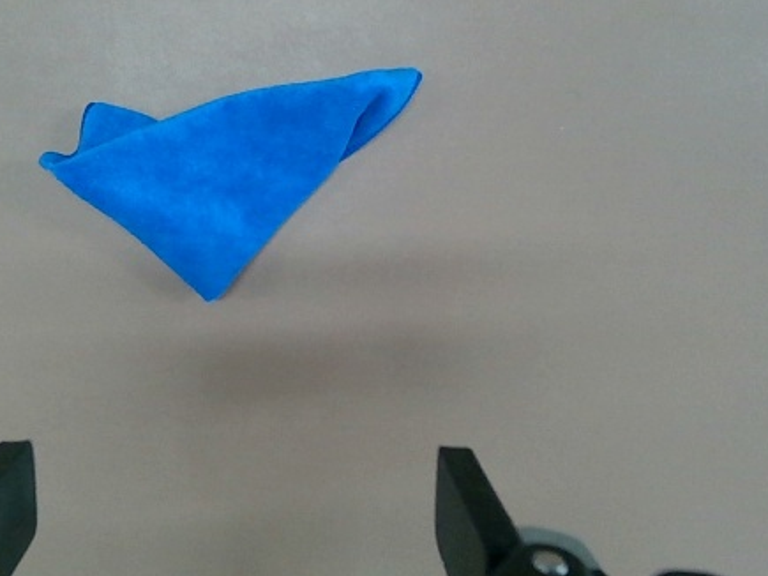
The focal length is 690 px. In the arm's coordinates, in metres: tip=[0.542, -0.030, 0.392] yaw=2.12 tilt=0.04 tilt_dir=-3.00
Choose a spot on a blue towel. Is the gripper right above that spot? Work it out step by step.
Blue towel: at (202, 182)
Going straight down, the gripper lands at: (262, 246)
Offset right in the image ≈ -0.044 m
Offset up in the image ≈ 0.053 m
Image right, in the arm's axes = (cos(yaw), sin(yaw)) = (cos(2.12), sin(2.12)) = (-0.522, 0.853)
Image up, in the arm's axes = (-sin(yaw), cos(yaw)) = (-0.853, -0.522)
Move = offset right × image right + offset up × image up = -0.044 × (-0.522, 0.853) + 0.053 × (-0.853, -0.522) = (-0.022, -0.065) m
Goal = tip + move = (0.542, -0.030) + (-0.022, -0.065) = (0.520, -0.095) m
Length of the move = √((-0.022)² + (-0.065)²) = 0.069 m
Lined up (within 0.02 m)? 0.069 ≥ 0.02, so no
